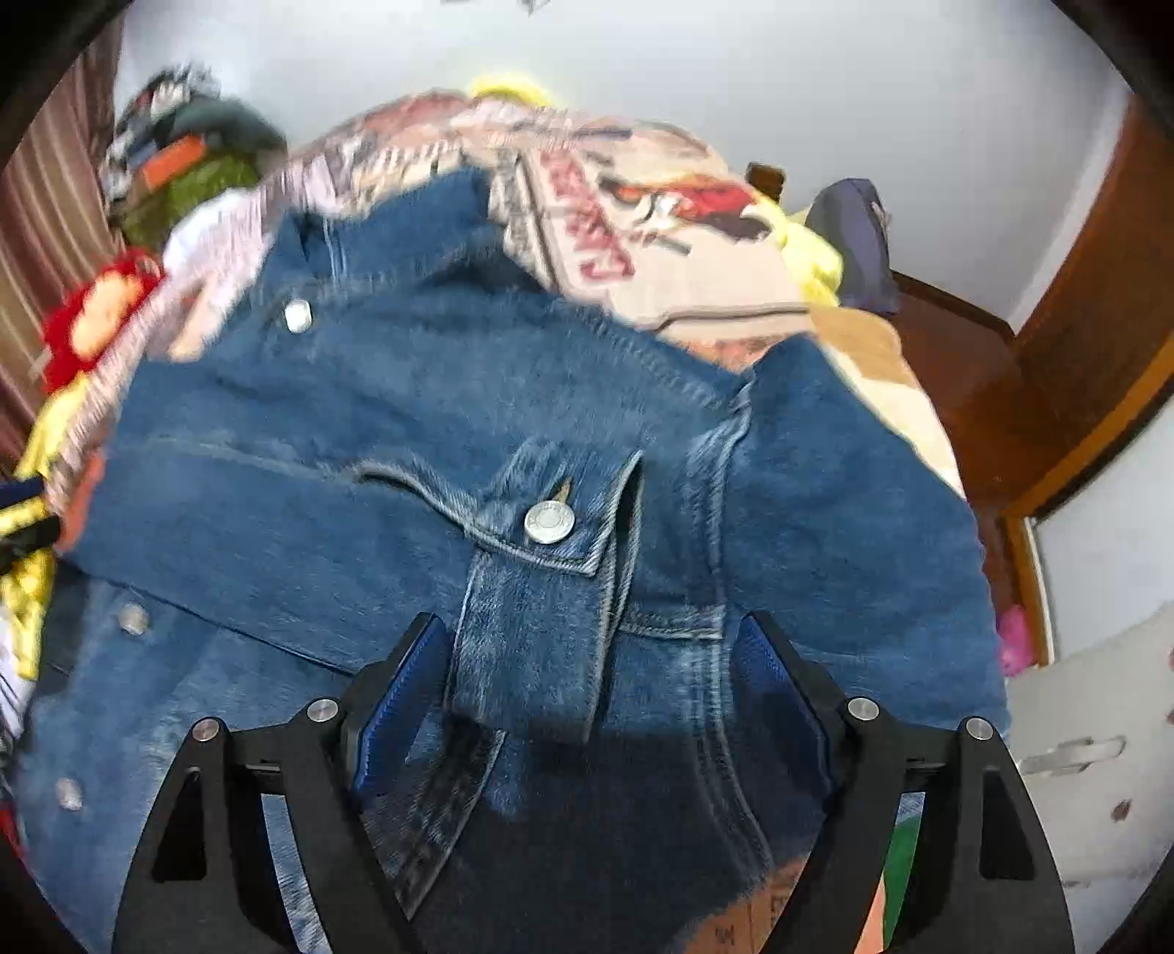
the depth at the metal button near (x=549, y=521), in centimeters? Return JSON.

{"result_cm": 14.8}

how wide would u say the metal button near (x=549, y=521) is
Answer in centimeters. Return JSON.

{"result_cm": 1.6}

